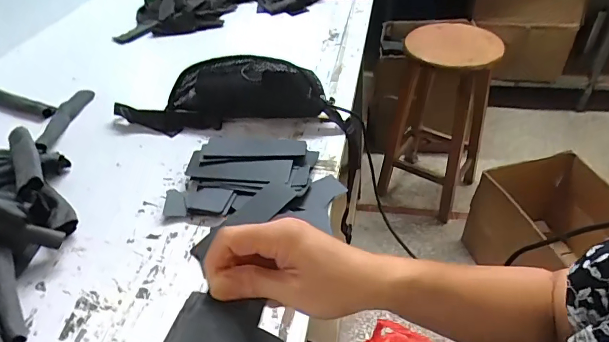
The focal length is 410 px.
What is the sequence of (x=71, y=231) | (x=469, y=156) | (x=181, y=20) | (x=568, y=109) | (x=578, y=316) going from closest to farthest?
(x=578, y=316) < (x=71, y=231) < (x=181, y=20) < (x=469, y=156) < (x=568, y=109)

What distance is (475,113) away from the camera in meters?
1.501

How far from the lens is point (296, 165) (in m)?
0.592

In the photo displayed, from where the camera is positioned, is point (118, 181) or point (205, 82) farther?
point (205, 82)

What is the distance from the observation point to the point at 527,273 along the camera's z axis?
0.383m

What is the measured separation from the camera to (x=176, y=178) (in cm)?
62.0

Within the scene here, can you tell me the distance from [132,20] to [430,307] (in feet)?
3.517

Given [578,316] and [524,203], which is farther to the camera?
[524,203]

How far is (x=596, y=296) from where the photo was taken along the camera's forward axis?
310 millimetres

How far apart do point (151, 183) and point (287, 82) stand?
26.7 cm

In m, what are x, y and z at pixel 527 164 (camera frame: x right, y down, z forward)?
(0.654, -0.019, 1.204)

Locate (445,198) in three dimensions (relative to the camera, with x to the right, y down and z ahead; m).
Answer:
(0.525, 0.103, 1.528)

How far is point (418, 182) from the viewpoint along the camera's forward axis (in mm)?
1670

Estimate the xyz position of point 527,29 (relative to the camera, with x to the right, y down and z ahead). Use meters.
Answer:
(0.875, -0.554, 1.607)

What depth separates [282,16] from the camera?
42.07 inches

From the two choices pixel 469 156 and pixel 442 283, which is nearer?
pixel 442 283

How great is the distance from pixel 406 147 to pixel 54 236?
1387mm

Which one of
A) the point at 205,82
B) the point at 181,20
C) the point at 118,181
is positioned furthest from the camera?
the point at 181,20

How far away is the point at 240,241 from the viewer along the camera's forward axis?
0.282 metres

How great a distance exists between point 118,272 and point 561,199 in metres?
1.371

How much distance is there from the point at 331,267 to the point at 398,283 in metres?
0.054

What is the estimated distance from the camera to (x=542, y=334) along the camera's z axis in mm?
362

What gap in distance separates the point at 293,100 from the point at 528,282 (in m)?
0.444
